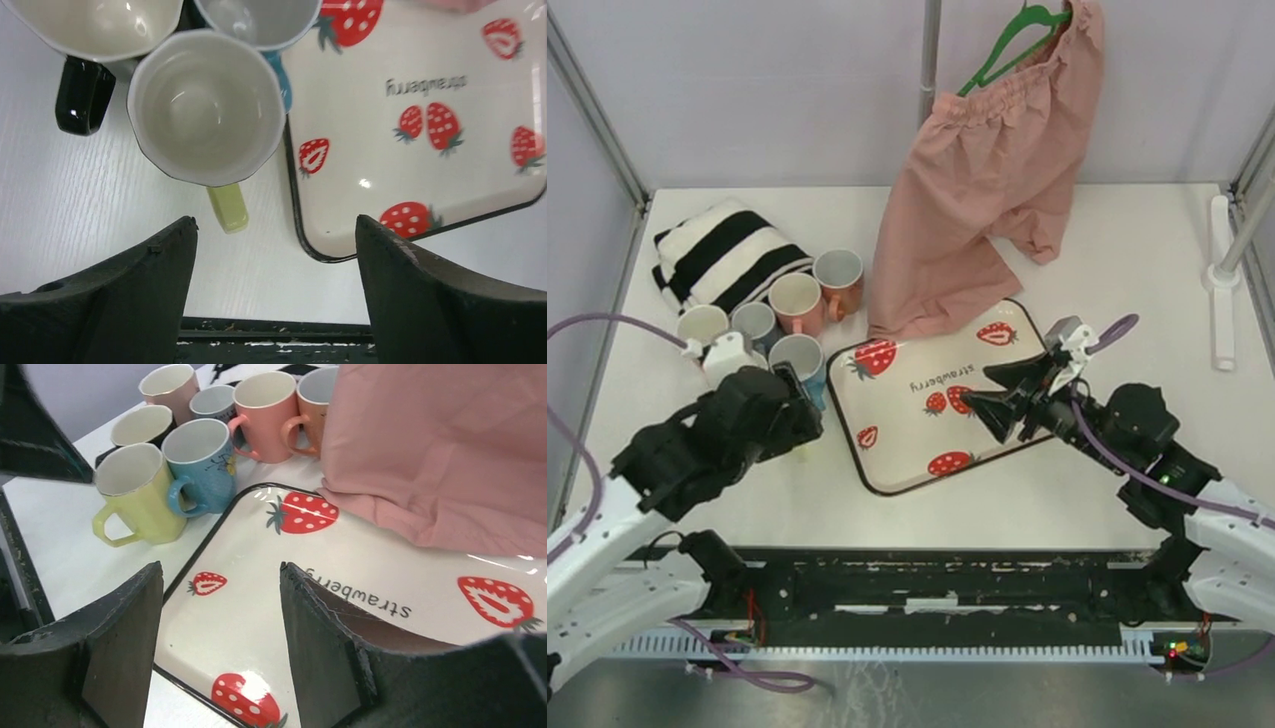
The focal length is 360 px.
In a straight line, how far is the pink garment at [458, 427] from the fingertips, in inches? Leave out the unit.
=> 13.0
